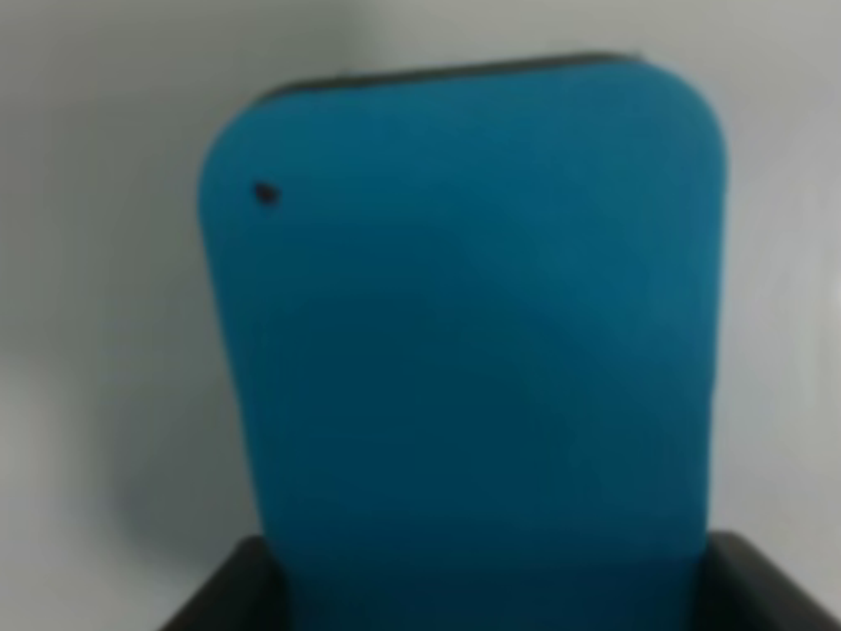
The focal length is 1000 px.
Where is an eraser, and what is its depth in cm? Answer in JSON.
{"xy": [466, 430], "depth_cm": 10.2}
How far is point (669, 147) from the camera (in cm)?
9.1
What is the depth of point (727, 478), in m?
0.149
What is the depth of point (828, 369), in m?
0.144
